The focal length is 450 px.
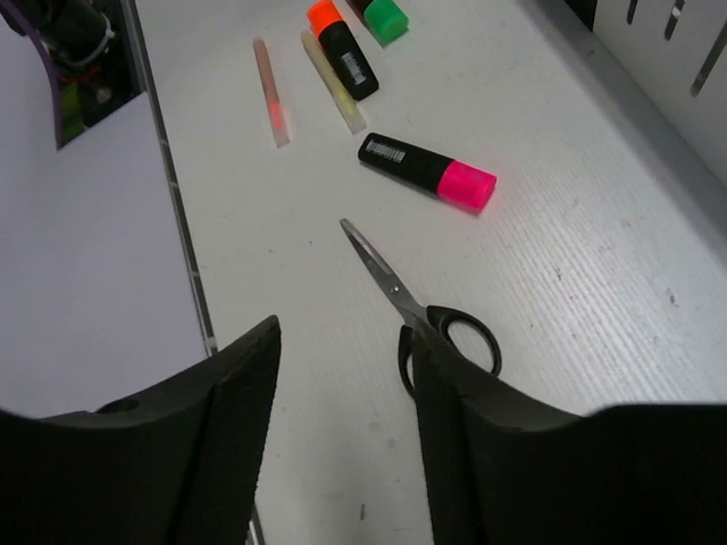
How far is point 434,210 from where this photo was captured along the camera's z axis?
0.32 m

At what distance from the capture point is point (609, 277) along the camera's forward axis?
0.27 meters

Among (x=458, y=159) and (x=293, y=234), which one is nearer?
(x=458, y=159)

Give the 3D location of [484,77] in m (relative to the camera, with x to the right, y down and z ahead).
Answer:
(0.090, -0.151, 0.330)

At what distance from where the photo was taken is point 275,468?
0.31 metres

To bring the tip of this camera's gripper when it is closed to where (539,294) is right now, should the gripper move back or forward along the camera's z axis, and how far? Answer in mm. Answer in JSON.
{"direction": "forward", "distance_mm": 130}

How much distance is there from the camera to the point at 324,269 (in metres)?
0.33

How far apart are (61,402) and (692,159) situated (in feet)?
1.69

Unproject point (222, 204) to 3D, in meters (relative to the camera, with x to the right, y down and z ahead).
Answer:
(-0.123, -0.064, 0.384)

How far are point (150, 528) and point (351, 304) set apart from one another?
0.26 meters

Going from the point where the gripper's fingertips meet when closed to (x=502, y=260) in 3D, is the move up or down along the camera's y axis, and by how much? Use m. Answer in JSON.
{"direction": "up", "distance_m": 0.029}

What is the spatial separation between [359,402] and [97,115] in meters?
0.42

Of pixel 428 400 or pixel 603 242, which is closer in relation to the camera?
pixel 428 400

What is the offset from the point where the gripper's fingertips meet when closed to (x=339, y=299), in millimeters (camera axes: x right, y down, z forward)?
(-12, -2, 174)

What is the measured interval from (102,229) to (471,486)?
1.490ft

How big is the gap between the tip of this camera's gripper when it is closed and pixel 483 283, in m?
0.17

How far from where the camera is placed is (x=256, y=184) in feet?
1.24

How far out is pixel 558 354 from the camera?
266mm

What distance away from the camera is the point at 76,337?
15.77 inches

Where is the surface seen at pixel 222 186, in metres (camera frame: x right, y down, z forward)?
(-0.124, -0.081, 0.389)

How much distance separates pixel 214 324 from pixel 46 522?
32.3cm

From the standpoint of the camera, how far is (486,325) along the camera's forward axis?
0.934 feet

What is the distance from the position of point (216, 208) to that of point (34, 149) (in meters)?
0.28

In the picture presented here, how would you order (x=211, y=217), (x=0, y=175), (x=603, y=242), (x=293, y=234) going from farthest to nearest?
(x=0, y=175) > (x=211, y=217) > (x=293, y=234) > (x=603, y=242)

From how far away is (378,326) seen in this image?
308mm

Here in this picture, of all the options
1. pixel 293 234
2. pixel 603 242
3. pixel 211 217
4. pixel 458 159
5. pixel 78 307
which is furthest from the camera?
pixel 78 307

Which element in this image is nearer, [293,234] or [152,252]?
[293,234]
